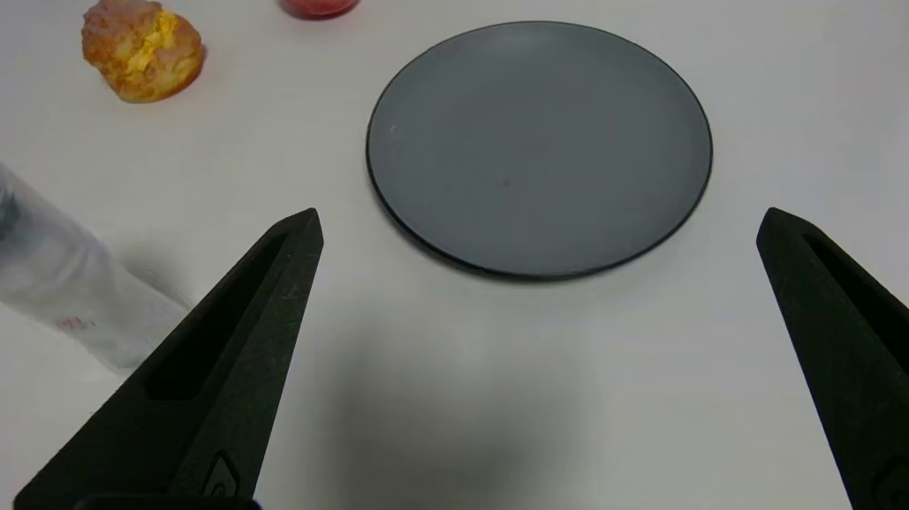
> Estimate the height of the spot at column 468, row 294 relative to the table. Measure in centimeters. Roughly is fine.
0 cm
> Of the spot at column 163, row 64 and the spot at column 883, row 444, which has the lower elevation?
The spot at column 163, row 64
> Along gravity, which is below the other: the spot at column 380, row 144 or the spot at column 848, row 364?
The spot at column 380, row 144
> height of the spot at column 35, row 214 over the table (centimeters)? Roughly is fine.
13 cm
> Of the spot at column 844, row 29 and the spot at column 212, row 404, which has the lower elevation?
The spot at column 844, row 29
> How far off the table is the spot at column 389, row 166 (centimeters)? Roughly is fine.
2 cm
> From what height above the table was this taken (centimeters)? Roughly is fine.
30 cm
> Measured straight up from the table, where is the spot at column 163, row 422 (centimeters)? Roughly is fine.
22 cm
